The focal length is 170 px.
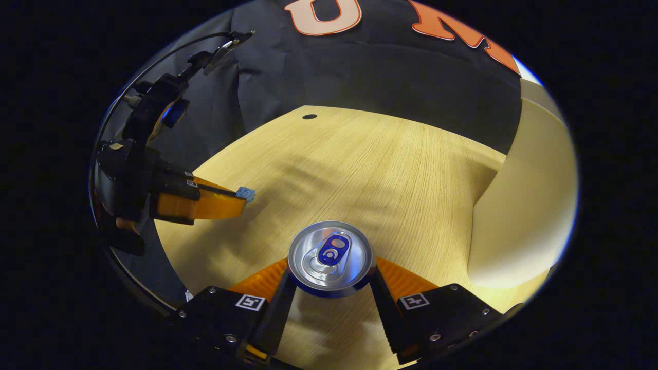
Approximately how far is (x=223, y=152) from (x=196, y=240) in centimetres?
34.9

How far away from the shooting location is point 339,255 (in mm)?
114

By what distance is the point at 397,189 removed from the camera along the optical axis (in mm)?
287

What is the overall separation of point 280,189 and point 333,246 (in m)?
0.22

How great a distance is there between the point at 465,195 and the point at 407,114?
0.40m

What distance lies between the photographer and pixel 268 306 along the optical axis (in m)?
0.07

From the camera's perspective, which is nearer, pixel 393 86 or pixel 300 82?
pixel 393 86

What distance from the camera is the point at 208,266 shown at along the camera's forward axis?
0.642ft

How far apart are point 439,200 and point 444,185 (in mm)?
52

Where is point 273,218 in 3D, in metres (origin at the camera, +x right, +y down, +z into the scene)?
(-0.098, 0.056, 0.266)

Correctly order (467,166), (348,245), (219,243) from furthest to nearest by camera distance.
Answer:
(467,166) > (219,243) > (348,245)

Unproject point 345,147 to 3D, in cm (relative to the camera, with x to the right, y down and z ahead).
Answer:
(3.8, -12.0, 40.1)

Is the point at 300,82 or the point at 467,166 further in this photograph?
the point at 300,82

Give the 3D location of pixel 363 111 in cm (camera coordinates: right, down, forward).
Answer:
(13.6, -36.4, 59.6)

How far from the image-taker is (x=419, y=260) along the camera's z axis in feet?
0.62

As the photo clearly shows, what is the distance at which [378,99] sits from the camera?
1.660 ft

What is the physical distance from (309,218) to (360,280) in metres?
0.17

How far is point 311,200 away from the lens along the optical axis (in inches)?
11.30

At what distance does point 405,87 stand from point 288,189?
20.13 inches

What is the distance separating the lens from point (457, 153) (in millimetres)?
359

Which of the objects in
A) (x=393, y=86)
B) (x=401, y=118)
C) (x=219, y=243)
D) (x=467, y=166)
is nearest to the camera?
(x=219, y=243)

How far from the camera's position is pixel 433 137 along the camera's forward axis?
1.381 ft

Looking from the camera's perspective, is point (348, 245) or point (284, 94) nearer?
point (348, 245)
